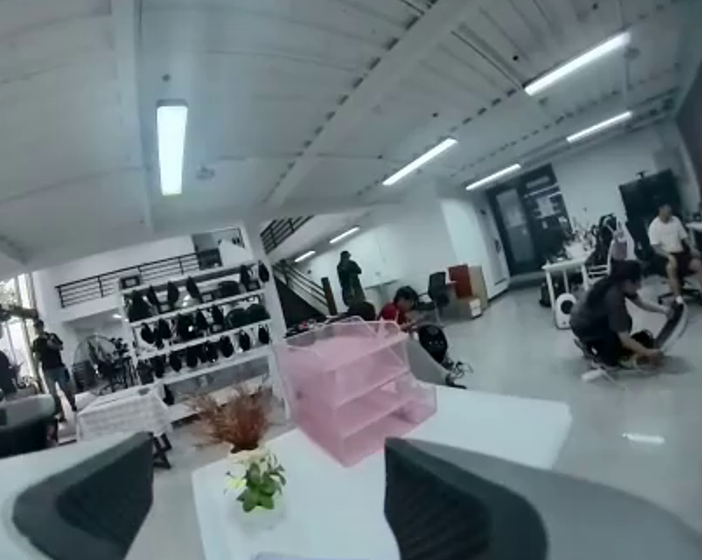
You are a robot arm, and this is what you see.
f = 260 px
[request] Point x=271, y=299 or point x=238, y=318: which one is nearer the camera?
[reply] point x=238, y=318
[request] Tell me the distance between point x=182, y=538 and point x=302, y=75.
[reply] 3.45m
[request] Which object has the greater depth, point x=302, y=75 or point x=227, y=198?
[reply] point x=227, y=198
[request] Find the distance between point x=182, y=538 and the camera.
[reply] 0.93m
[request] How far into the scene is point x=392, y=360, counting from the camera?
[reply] 0.62m
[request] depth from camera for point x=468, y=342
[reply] 3.69m
